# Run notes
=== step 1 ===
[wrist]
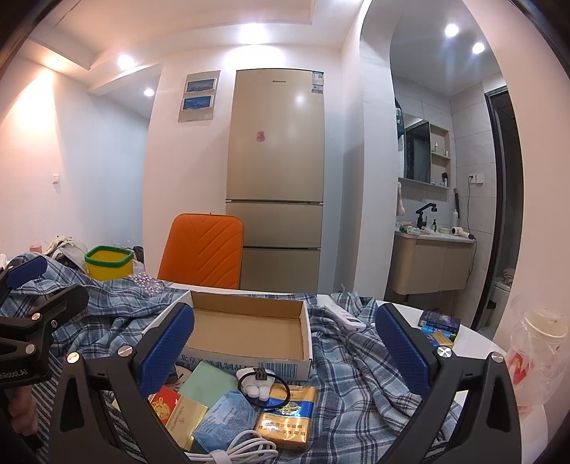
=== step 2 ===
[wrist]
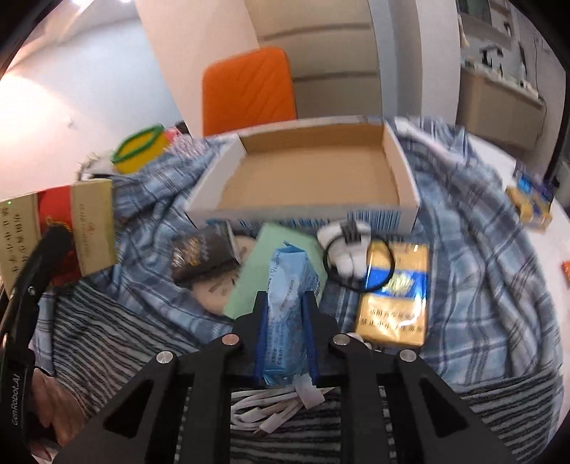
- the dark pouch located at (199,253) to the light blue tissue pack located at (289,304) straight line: 0.114 meters
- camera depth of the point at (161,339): 0.141 meters
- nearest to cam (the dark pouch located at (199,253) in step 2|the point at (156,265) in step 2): the dark pouch located at (199,253) in step 2
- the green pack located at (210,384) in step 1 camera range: 0.207 meters
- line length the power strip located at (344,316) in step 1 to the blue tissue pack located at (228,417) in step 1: 0.281 meters
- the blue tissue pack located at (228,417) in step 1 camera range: 0.151 meters
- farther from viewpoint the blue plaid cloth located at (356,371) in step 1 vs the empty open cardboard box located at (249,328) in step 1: the empty open cardboard box
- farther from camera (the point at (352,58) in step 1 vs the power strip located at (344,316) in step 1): the point at (352,58) in step 1
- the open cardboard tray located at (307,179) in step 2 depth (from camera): 0.278 meters
